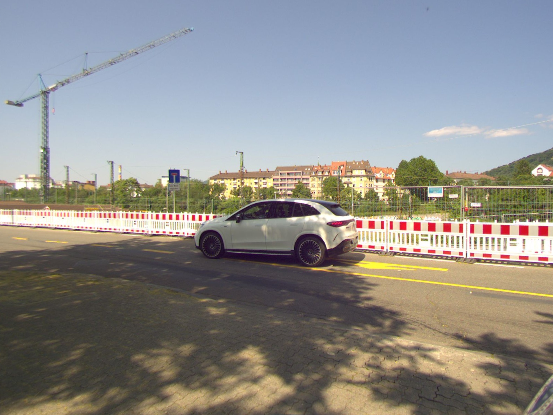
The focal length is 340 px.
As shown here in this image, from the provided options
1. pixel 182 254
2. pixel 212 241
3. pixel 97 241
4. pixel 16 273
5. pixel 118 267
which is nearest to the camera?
pixel 16 273

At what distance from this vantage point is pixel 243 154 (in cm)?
6098

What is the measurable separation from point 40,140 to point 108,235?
7457 centimetres

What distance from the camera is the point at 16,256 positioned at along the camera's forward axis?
10762 millimetres

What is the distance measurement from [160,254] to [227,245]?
98.4 inches

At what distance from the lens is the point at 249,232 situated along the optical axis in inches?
371

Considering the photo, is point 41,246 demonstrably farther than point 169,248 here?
Yes

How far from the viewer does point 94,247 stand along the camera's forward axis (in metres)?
12.7

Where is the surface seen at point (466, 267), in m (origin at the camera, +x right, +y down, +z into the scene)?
(4.67, 1.43, 8.27)

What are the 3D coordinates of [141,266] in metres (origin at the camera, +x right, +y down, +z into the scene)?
(-3.55, 1.48, 9.19)

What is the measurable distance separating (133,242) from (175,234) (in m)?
1.92

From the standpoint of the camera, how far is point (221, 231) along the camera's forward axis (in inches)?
383

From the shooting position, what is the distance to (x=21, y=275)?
7514 mm

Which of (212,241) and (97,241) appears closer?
(212,241)

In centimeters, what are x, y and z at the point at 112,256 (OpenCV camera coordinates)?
(-495, 143, 1056)

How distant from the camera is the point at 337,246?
8422mm

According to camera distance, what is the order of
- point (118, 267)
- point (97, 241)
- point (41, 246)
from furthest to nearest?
point (97, 241), point (41, 246), point (118, 267)

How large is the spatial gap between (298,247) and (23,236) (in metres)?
15.5

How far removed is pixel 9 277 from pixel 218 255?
15.1 feet

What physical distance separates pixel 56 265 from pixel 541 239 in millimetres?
12630

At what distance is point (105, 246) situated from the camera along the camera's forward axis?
1280 cm

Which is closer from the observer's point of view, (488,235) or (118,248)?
(488,235)

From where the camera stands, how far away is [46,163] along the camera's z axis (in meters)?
76.1
